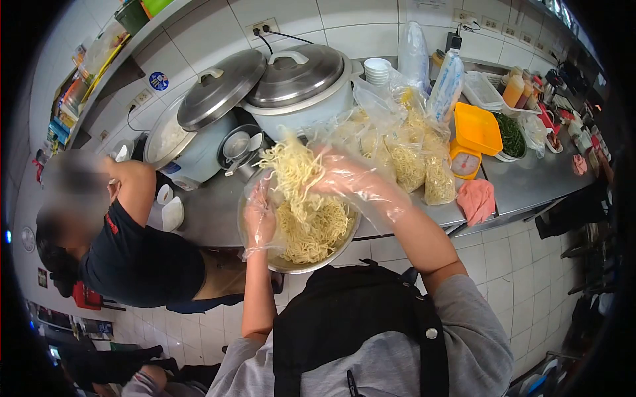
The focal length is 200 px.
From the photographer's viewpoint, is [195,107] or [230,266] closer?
[195,107]

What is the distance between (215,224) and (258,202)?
69.0 centimetres

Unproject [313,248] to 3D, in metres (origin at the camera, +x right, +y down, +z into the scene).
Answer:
(-0.013, 0.139, 0.521)

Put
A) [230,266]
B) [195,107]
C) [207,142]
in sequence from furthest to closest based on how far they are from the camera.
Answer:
[230,266], [207,142], [195,107]

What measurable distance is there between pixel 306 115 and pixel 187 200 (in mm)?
713

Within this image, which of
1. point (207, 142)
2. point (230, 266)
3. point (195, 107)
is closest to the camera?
point (195, 107)

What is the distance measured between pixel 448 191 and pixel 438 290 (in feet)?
1.185

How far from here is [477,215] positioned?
502 mm

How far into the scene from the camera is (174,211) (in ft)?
2.450

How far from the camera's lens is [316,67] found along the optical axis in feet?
1.690

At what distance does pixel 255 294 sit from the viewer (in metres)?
0.370

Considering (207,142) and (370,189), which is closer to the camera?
(370,189)

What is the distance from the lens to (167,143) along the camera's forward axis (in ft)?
2.123

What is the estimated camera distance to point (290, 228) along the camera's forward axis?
1.788 feet

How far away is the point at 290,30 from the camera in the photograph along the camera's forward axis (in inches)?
25.50

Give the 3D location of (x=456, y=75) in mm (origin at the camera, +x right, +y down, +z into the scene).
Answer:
(361, -317, 372)

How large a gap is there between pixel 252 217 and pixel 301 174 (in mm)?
171

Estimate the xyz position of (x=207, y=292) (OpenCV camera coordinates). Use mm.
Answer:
(-416, 366, 621)

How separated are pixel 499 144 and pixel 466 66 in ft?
2.232

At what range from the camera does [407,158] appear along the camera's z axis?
1.762 ft

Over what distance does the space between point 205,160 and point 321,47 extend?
56.9 centimetres

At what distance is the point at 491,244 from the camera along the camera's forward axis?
1.198 m
